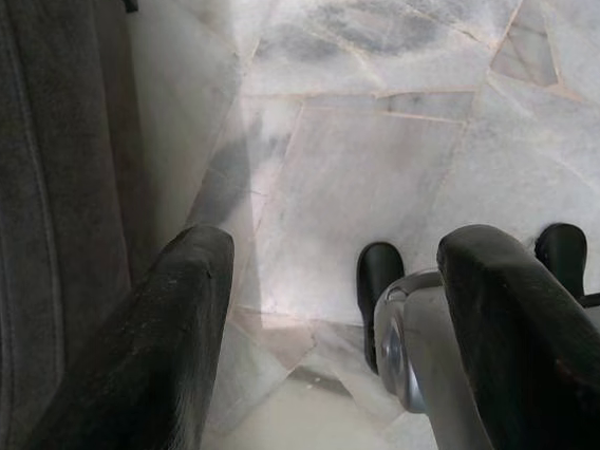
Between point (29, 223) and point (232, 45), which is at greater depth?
point (232, 45)

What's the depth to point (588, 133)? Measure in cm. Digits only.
60.6

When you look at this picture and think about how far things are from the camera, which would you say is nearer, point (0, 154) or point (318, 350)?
point (0, 154)

